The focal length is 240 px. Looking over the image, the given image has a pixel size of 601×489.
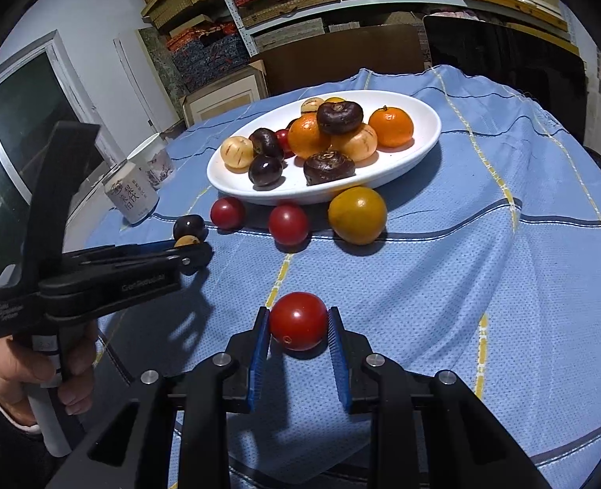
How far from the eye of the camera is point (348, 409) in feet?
0.201

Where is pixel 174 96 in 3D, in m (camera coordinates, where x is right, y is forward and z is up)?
(-0.859, 1.277, 1.026)

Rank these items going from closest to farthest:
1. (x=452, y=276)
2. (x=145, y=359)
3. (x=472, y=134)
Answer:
(x=452, y=276) < (x=145, y=359) < (x=472, y=134)

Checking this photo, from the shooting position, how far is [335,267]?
0.155 metres

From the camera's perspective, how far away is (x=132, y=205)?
29.0 centimetres

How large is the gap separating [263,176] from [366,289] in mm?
135

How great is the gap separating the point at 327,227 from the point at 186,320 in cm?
12.8

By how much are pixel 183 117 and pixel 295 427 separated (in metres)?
1.797

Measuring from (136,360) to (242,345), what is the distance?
0.456 feet

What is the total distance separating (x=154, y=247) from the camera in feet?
0.589

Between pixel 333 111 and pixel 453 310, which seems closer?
pixel 453 310

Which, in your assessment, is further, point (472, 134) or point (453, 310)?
point (472, 134)

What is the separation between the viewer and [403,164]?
14.9cm

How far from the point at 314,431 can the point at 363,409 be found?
5.0 cm

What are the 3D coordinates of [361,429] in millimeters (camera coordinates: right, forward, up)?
(28, 85, -85)

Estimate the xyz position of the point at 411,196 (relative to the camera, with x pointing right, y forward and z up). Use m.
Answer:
(0.087, 0.176, 0.039)

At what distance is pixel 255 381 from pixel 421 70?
1.316m

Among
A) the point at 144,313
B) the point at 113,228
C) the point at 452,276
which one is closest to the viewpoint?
the point at 452,276

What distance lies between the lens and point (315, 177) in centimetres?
18.7

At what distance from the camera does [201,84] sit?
4.215 ft

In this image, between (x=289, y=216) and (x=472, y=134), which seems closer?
(x=289, y=216)

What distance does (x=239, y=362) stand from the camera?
7.6 centimetres

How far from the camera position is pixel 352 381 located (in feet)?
0.223
